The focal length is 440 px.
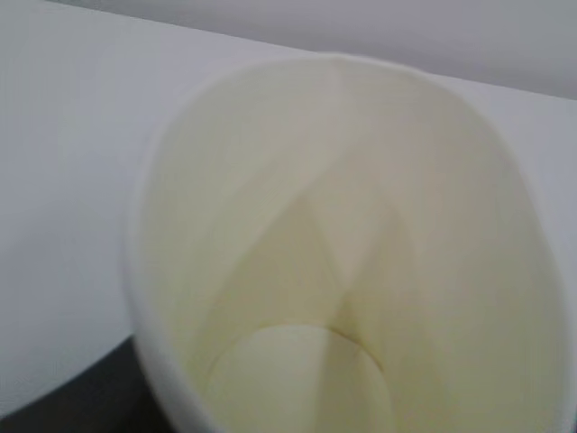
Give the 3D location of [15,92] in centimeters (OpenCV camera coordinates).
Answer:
(-12.8, -5.1, 21.0)

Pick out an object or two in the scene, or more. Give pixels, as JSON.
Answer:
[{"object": "paper cup", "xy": [343, 271]}]

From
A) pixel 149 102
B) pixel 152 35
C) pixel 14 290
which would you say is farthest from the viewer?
pixel 152 35

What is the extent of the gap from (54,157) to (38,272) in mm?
60

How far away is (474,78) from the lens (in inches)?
12.64

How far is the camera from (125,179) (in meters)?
0.174

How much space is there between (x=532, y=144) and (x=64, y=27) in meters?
0.277

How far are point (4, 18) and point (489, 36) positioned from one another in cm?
30.7

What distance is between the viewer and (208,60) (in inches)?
10.35

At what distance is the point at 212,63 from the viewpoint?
0.858 feet

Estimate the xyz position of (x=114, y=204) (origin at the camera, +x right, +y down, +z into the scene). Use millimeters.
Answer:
(-64, 1, 163)

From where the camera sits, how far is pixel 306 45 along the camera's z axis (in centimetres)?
32.4

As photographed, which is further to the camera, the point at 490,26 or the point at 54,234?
the point at 490,26

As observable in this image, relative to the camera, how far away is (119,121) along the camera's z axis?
20.4cm

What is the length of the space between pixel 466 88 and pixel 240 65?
0.469ft

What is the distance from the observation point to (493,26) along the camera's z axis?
0.296 meters

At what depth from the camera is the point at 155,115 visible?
0.211m

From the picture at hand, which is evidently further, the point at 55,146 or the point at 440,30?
the point at 440,30
